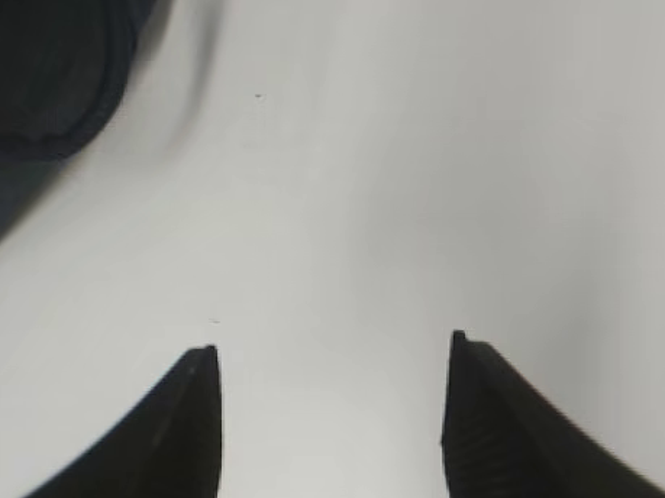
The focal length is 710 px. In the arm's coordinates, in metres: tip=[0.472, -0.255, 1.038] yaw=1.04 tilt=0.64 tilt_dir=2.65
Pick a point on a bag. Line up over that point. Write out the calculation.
Bag: at (9, 22)
Going straight down, the gripper lands at: (339, 393)
Error right in the picture ~ -0.132 m
Error up in the picture ~ 0.148 m
Picture right, in the arm's axes = (cos(yaw), sin(yaw)) = (cos(1.04), sin(1.04)) = (0.506, 0.862)
Picture up, in the arm's axes = (-sin(yaw), cos(yaw)) = (-0.862, 0.506)
Move = error right * picture right + error up * picture up = -0.132 * (0.506, 0.862) + 0.148 * (-0.862, 0.506) = (-0.194, -0.039) m
New position = tip + move = (0.472, -0.255) + (-0.194, -0.039) = (0.278, -0.294) m
Length of the move = sqrt((-0.194)**2 + (-0.039)**2) = 0.198 m
Lined up before moving (within 0.02 m)? 0.198 >= 0.02, so no
